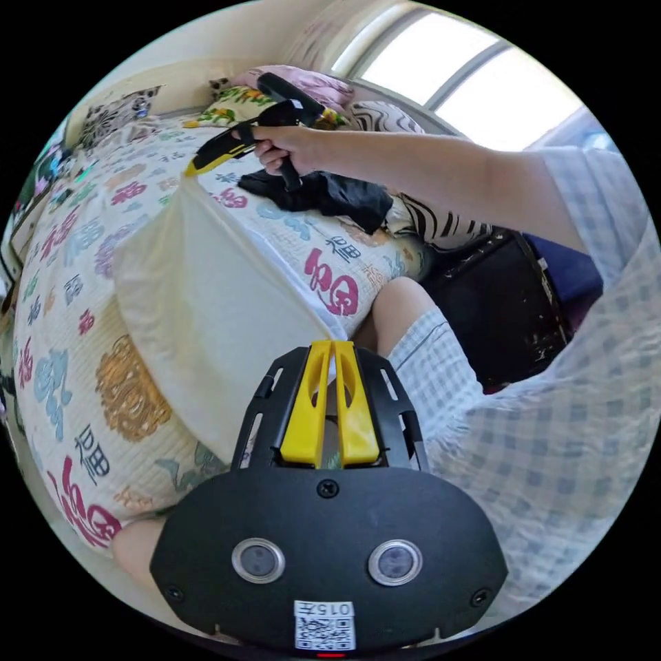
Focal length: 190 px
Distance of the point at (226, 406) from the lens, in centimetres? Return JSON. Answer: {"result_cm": 22.6}
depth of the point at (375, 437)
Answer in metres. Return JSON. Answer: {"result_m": 0.066}
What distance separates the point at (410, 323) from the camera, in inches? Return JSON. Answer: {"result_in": 13.3}
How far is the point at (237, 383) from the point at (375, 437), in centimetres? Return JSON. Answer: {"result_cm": 22.8}
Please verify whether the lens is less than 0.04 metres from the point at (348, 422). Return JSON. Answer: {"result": false}
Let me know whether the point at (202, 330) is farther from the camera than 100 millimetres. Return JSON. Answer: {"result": true}
